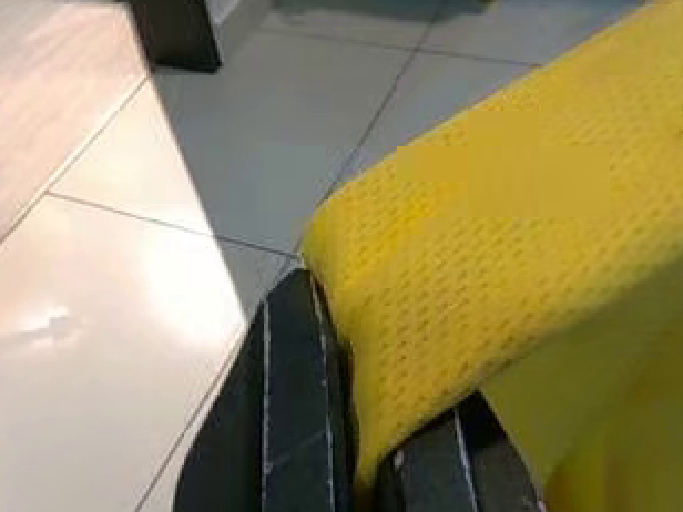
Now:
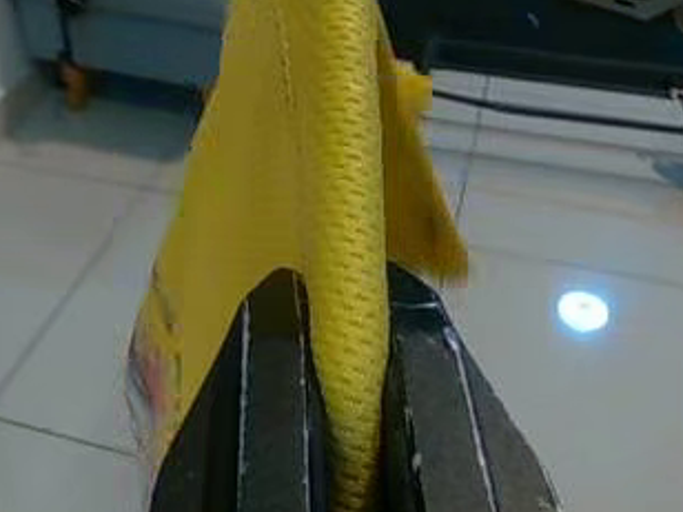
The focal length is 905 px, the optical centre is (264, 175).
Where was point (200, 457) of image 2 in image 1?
on the gripper
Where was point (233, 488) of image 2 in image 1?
on the gripper
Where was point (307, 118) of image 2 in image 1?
out of view
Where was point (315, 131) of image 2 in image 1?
out of view
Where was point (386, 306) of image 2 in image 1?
on the gripper
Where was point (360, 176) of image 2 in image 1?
out of view
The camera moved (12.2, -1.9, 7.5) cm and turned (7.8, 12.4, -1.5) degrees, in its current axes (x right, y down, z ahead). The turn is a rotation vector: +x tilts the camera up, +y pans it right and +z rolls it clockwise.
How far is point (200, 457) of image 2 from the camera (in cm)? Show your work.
In image 1: it moves with the camera, so can't triangulate
Estimated depth ≈ 7.1 cm
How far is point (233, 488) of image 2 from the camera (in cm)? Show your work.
In image 1: it moves with the camera, so can't triangulate
Estimated depth ≈ 6.7 cm
